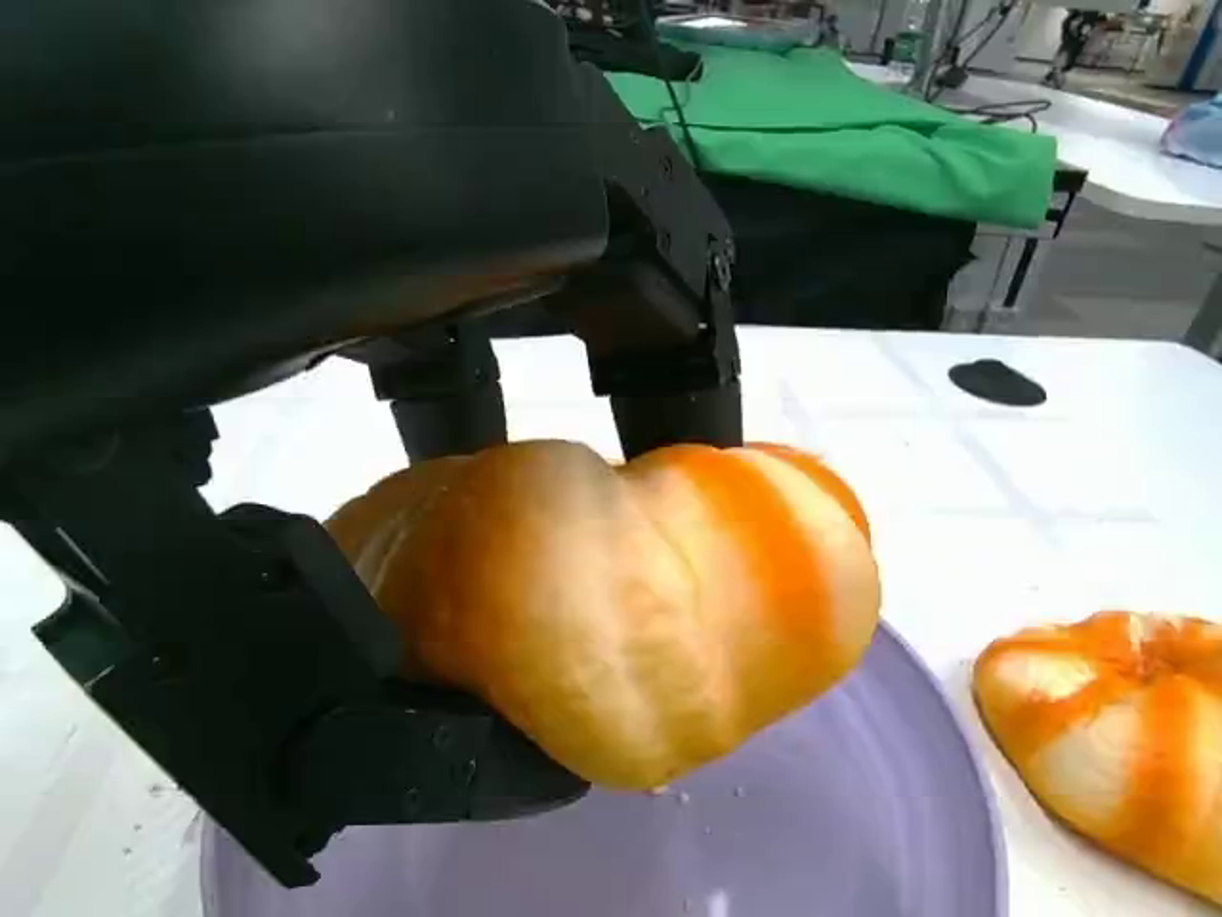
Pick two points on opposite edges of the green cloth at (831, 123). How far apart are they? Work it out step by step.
Actual size ≈ 33.3 cm
Opposite edges: (679, 94), (1054, 166)
Size in the image = √((1054 − 679)² + (166 − 94)²) = 382 px
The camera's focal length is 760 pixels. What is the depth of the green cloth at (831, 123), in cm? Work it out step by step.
Depth = focal length × actual size / size in the image = 760 × 33.3 / 382 = 66.3 cm
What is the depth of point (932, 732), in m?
0.215
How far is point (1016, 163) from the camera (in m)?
0.614
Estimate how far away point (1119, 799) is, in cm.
20.1
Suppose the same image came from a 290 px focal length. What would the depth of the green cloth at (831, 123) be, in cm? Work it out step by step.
Depth = focal length × actual size / size in the image = 290 × 33.3 / 382 = 25.3 cm
